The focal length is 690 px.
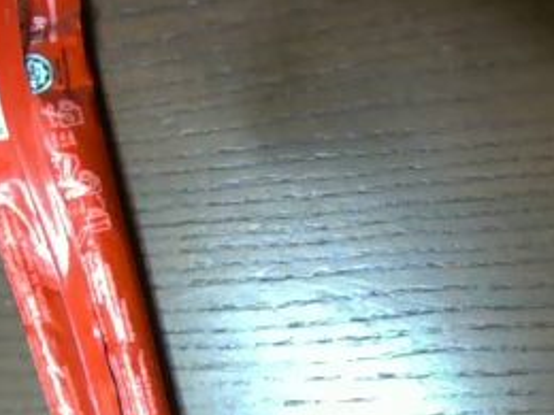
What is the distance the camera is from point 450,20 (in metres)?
0.135

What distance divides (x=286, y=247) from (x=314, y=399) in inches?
1.54

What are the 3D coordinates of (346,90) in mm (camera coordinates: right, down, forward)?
(15, -24, 143)

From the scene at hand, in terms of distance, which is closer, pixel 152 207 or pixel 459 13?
pixel 459 13

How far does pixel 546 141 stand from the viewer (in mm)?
137

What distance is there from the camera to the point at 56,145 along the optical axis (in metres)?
0.151

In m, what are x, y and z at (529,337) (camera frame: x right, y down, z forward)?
(0.057, 0.029, 0.149)

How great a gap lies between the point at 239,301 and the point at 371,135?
0.164 ft

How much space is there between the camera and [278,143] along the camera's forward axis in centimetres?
14.9

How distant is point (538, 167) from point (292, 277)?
0.193 ft

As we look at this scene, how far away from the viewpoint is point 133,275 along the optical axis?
162mm

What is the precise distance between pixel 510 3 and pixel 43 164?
10.1 centimetres

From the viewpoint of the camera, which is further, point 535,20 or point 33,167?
point 33,167

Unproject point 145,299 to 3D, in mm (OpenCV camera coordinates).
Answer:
(-30, 22, 167)

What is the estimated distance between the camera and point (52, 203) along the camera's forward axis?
0.509 feet

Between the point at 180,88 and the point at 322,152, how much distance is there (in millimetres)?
33

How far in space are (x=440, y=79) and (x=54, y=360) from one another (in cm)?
10.9

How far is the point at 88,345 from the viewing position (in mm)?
165

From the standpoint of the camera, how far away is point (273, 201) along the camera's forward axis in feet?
0.503

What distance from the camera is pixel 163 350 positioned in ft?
0.559
